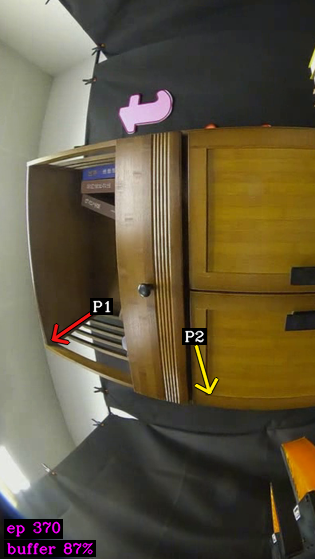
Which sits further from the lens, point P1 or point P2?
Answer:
Point P1
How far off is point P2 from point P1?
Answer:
65.4 cm
